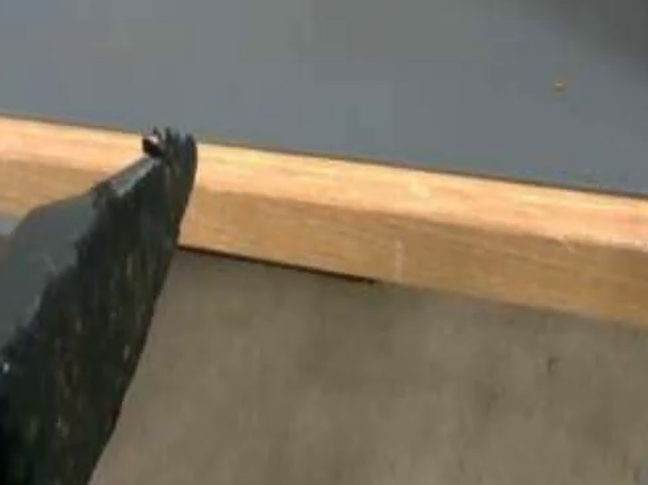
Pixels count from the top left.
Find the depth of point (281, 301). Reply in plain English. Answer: From the lens, point (281, 301) is about 51.0 in away.
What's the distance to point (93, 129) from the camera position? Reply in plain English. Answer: Point (93, 129) has a depth from the camera of 9.8 in.
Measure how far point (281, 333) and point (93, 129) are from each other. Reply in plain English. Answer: Point (281, 333) and point (93, 129) are 39.9 in apart.
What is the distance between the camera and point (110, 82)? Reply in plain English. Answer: The depth of point (110, 82) is 10.5 in.
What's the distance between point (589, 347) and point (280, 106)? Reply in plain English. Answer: Taking depth into account, point (589, 347) and point (280, 106) are 38.4 in apart.
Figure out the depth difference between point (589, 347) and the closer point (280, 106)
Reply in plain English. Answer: Taking point (280, 106) as the reference, point (589, 347) is farther away by 33.0 in.
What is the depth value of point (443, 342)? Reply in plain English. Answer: Point (443, 342) appears at a camera distance of 45.3 in.
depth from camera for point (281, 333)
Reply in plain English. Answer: Along the camera's viewing axis, point (281, 333) is 49.2 in out.
